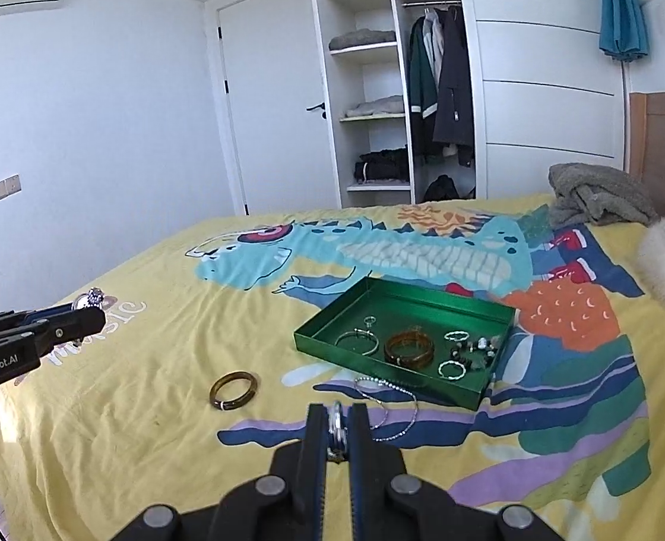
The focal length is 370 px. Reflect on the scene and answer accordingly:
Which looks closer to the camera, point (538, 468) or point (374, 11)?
point (538, 468)

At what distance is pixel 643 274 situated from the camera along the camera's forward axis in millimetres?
442

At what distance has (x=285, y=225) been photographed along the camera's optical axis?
51.69 inches

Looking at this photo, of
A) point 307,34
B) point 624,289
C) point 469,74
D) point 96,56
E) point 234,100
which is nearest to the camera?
point 624,289

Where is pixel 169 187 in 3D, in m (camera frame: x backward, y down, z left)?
(-2.274, -0.590, 1.103)

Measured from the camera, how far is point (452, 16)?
140.6 cm

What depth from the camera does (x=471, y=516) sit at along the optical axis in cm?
6.3

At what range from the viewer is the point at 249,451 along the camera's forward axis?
397mm

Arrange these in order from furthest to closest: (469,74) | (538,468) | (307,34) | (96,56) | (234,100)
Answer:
(234,100), (307,34), (96,56), (469,74), (538,468)

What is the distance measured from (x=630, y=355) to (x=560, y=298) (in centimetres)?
22.7

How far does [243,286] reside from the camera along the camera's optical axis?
2.700 ft

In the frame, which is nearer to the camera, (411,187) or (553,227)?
(553,227)

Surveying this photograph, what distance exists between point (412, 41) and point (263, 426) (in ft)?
6.020

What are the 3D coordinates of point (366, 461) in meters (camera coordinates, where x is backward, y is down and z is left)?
(-0.083, 0.048, -0.009)

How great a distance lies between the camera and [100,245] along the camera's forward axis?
1.807 metres

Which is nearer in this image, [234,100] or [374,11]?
[374,11]

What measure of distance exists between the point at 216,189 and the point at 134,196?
2.583 ft

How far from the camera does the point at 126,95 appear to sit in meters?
1.837

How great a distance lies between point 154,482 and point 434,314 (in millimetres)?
517

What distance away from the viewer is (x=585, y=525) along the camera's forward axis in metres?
0.205

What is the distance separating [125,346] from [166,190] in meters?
1.887

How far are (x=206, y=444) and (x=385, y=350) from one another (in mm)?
291

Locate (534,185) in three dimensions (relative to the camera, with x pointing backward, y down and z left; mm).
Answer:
(-1479, -419, -926)
